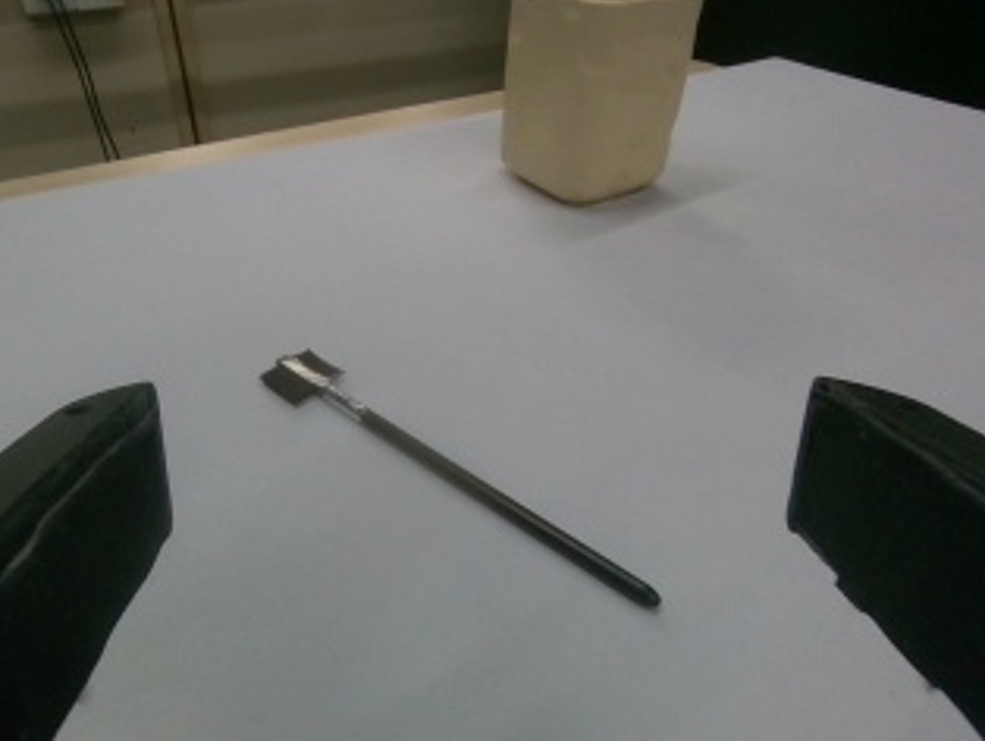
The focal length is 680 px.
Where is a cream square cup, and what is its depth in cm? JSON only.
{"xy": [597, 39], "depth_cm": 33.5}
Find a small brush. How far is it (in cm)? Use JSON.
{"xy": [302, 378], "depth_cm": 27.0}
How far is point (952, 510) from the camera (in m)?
0.067
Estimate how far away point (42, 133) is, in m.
1.327
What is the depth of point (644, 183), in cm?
40.4
